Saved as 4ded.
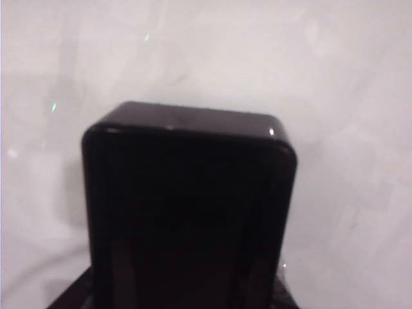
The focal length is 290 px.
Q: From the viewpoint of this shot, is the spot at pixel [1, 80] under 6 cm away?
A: No
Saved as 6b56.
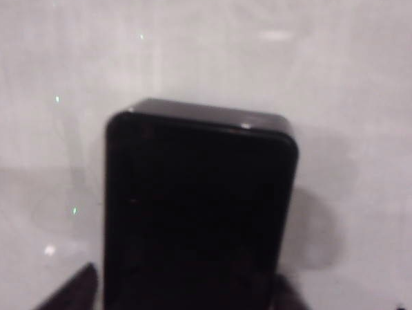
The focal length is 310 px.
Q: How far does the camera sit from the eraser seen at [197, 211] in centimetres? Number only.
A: 10.2
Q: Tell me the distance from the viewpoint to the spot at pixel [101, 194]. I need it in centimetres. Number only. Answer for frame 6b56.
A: 12.1
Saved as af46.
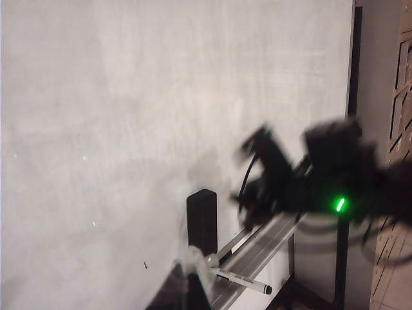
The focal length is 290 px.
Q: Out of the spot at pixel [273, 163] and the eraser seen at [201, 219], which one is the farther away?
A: eraser seen at [201, 219]
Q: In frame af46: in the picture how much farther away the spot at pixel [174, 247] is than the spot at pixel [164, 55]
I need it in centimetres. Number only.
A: 8.8
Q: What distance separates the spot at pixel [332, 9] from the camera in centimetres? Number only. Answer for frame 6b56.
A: 9.3
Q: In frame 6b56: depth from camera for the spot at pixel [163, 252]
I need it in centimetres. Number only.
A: 10.7
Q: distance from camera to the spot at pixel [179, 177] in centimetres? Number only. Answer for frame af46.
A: 44.7
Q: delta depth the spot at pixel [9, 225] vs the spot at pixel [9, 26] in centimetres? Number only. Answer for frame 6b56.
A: 2.3
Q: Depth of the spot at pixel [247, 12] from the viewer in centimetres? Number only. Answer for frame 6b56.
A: 9.5
